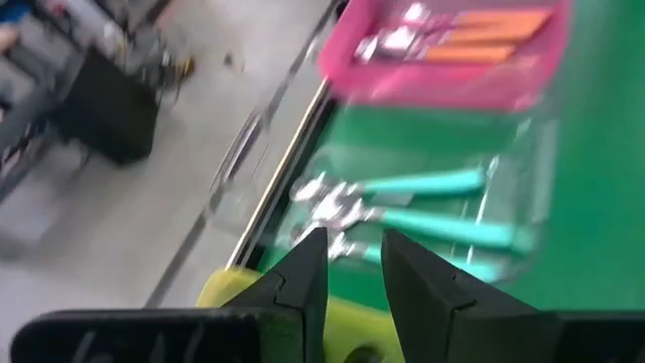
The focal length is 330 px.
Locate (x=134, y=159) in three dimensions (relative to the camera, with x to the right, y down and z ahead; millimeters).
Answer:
(-1307, -169, 2221)

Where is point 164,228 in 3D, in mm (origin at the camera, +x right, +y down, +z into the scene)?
(-872, 238, 1763)

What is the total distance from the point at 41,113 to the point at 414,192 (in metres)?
2.32

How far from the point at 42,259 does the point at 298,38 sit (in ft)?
7.16

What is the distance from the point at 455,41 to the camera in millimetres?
415

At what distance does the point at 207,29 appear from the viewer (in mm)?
2873

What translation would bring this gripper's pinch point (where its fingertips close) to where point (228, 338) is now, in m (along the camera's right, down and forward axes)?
(-0.021, -0.002, -0.074)

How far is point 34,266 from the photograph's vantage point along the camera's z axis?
6.673 feet

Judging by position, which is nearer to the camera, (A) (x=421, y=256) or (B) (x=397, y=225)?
(A) (x=421, y=256)

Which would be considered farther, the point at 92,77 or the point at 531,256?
the point at 92,77

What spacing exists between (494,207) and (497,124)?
0.318ft

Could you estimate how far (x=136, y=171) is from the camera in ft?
7.10

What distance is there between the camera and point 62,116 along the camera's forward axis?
6.168 feet

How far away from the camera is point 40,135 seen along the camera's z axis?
7.911 ft

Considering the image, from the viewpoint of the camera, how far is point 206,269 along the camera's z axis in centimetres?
150.0

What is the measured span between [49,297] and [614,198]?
2462 millimetres

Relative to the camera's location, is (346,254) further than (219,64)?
No

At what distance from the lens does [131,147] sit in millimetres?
2144

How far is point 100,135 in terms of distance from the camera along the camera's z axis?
202.1 centimetres

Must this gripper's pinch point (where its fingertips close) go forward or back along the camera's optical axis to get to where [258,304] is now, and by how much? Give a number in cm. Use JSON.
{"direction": "back", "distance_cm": 5.0}

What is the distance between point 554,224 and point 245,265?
0.965 feet

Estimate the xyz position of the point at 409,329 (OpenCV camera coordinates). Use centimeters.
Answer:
(2.1, 3.6, 8.0)

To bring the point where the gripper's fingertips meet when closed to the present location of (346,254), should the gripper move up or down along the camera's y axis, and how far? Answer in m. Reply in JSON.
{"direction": "down", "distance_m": 0.049}

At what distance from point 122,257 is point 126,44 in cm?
218.1

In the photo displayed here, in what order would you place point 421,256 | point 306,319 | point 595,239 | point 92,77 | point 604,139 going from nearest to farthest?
point 306,319 → point 421,256 → point 595,239 → point 604,139 → point 92,77

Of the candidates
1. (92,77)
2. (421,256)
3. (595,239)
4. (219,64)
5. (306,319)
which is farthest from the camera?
(219,64)

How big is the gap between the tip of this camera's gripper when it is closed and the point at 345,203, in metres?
0.23
